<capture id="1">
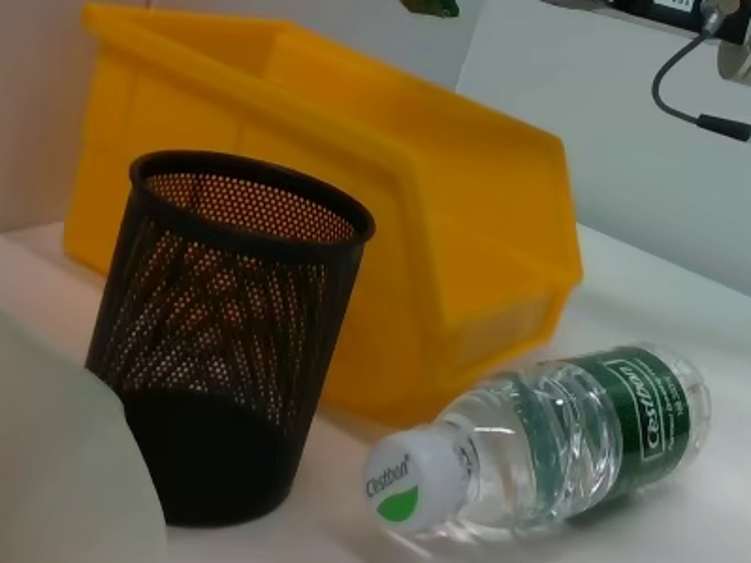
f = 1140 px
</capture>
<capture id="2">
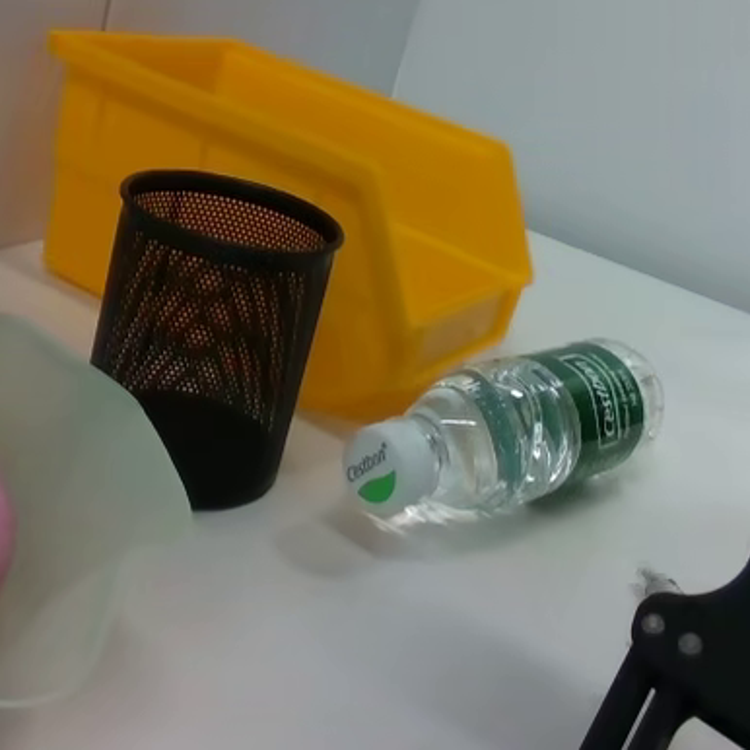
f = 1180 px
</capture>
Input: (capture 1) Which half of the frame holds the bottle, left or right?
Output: right
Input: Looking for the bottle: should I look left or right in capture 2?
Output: right
